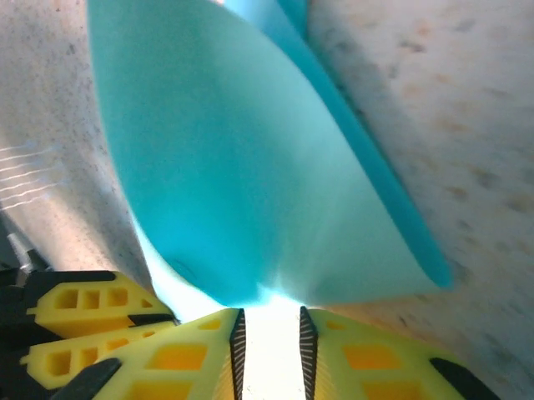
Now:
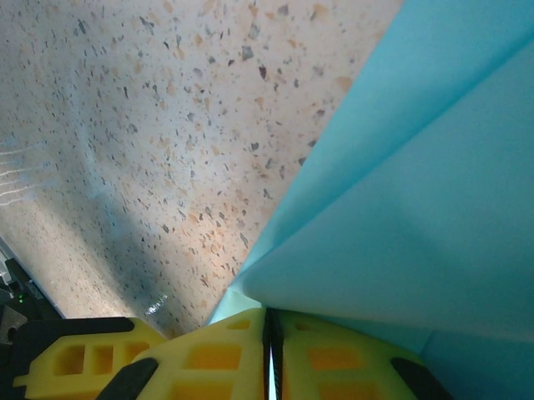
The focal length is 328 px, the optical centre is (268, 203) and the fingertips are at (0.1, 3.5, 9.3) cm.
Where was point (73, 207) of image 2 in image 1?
[76, 193]
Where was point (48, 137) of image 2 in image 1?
[55, 135]
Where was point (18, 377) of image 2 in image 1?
[30, 308]
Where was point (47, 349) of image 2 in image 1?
[50, 291]
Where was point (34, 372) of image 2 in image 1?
[41, 305]
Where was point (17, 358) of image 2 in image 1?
[28, 296]
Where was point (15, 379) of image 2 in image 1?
[27, 310]
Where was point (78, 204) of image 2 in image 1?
[80, 190]
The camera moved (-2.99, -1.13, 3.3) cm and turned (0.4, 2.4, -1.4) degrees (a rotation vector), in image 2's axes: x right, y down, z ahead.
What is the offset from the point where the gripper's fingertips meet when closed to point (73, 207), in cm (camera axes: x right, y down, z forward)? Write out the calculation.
Match in image 1: (76, 193)
Lens distortion: small
Corrected for the turn = (76, 193) rotated by (-0.4, -2.4, 1.4) degrees = (57, 190)
Disparity in y = 190 − 207 = -17 px
Pixels from centre = 190 − 203 = -13 px
Depth = (focal length × move down − pixels from centre × move ahead) / disparity = (328 × (-1.13) − (-13) × 3.3) / (-17) = (-370.64 − (-42.9)) / (-17) = -327.74 / (-17) = 19.3 cm
Right of the camera = (x − centre x) × depth / focal length = (73 − 268) × 19.3 / 328 = -11.5 cm
Down from the camera = (y − centre y) × depth / focal length = (207 − 203) × 19.3 / 328 = 0.2 cm
Offset = (right, down, depth) − fingertips = (-11.5, 0.2, 19.3) − (0.1, 3.5, 9.3) = (-11.6, -3.3, 10.0) cm
Between the fingers? no
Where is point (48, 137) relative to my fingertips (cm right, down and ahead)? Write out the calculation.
Match in image 1: (55, 135)
Lens distortion: small, but the point shifts too little to triangulate reliably
Depth ≈ 17.3 cm
Right of the camera = (x − centre x) × depth / focal length = (48 − 268) × 17.3 / 328 = -11.6 cm
Down from the camera = (y − centre y) × depth / focal length = (137 − 203) × 17.3 / 328 = -3.5 cm
Offset = (right, down, depth) − fingertips = (-11.6, -3.5, 17.3) − (0.1, 3.5, 9.3) = (-11.7, -7.0, 8.0) cm
Between the fingers? no
